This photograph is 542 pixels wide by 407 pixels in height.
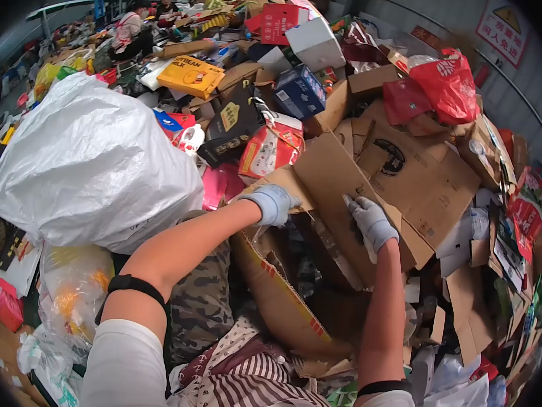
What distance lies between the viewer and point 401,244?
1.285 ft

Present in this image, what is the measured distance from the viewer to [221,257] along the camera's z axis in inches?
16.50

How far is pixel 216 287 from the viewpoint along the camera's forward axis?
1.321 ft

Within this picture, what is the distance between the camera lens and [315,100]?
90.5cm

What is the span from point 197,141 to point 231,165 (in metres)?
0.233

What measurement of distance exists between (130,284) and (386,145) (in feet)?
3.906

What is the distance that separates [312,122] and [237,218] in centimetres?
90.5

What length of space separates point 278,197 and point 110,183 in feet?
1.316

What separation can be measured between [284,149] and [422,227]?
822 millimetres

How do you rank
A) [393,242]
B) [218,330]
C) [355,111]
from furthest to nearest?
[355,111] → [218,330] → [393,242]

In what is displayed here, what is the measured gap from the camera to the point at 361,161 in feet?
3.388

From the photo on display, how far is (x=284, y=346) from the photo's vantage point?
0.447m

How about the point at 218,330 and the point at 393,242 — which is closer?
the point at 393,242

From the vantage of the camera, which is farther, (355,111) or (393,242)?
(355,111)

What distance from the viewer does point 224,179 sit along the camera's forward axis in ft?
3.408

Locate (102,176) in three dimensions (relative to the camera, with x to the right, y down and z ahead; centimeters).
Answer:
(-40.6, -6.7, 37.9)

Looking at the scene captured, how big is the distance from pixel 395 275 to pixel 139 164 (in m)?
0.605

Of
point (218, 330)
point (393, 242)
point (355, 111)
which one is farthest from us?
point (355, 111)

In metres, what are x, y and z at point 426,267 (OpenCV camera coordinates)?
(0.903, 0.364, 0.913)

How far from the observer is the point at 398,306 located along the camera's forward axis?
0.911 ft

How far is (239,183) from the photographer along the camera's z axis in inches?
40.96

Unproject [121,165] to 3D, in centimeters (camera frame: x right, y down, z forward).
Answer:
(-36.4, -9.3, 40.4)

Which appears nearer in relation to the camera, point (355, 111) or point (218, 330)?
point (218, 330)
